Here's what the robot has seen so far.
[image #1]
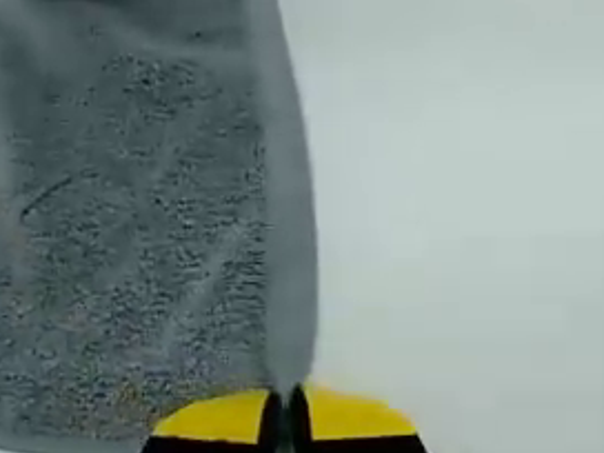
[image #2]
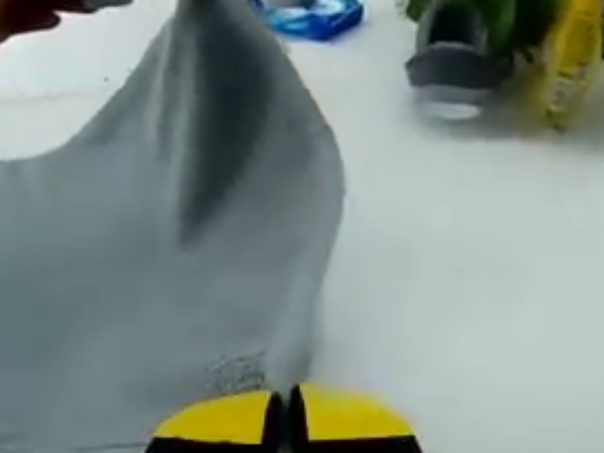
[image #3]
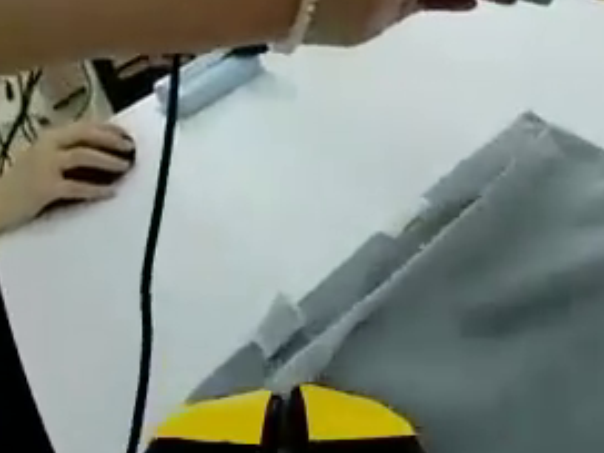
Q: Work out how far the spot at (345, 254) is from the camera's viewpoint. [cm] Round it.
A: 30 centimetres
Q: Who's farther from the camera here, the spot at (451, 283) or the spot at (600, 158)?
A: the spot at (600, 158)
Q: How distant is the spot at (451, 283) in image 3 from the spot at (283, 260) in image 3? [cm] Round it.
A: 11 centimetres
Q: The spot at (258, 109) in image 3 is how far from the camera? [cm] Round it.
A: 45 centimetres
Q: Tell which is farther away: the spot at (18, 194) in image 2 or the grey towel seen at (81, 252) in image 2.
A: the spot at (18, 194) in image 2
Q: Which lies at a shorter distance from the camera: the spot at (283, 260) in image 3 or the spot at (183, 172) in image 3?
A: the spot at (283, 260) in image 3
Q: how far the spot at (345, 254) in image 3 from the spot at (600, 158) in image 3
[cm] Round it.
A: 21 centimetres
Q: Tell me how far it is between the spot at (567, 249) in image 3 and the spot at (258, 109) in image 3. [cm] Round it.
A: 31 centimetres
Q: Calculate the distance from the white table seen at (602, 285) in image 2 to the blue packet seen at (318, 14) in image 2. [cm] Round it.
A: 49 centimetres
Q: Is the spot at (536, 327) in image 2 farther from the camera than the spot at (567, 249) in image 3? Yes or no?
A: yes
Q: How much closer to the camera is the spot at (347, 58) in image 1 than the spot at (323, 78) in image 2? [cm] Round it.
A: 36 centimetres
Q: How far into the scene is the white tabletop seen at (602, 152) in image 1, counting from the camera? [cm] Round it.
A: 15 centimetres
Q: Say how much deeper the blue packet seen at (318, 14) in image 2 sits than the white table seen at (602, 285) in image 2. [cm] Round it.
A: 28 centimetres
